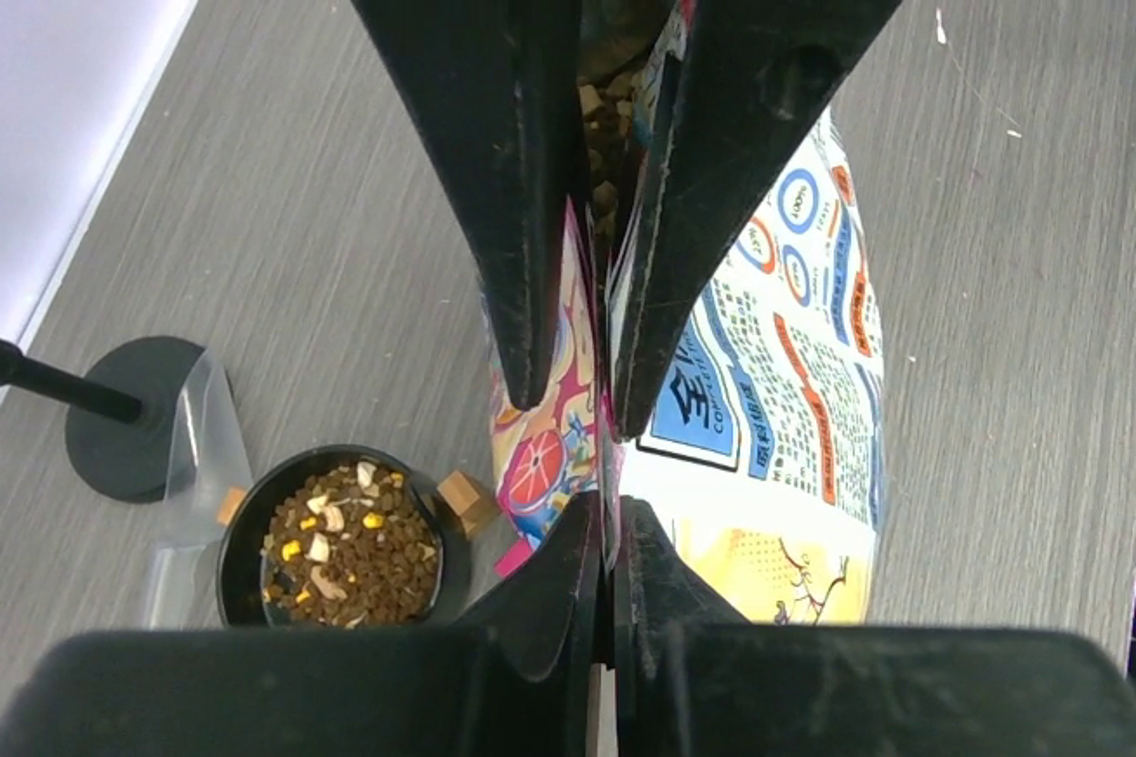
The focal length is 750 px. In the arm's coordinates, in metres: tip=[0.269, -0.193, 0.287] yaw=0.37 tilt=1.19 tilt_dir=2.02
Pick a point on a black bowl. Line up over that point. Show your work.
Black bowl: pixel (242, 563)
Going straight down, the gripper lands at: (707, 602)
Error right in the image ≈ -0.251 m
Error up in the image ≈ 0.020 m
Image right, in the arm's axes = (cos(yaw), sin(yaw)) = (cos(0.37), sin(0.37)) = (0.932, 0.362)
Image up, in the arm's axes = (-sin(yaw), cos(yaw)) = (-0.362, 0.932)
Move = error right · image right + error up · image up = -0.251 · (0.932, 0.362) + 0.020 · (-0.362, 0.932) = (-0.241, -0.072) m
New position = tip + move = (0.269, -0.193) + (-0.241, -0.072) = (0.028, -0.265) m
Length of the move = √((-0.241)² + (-0.072)²) = 0.252 m
Lined up before moving (within 0.02 m)? 0.252 ≥ 0.02, so no
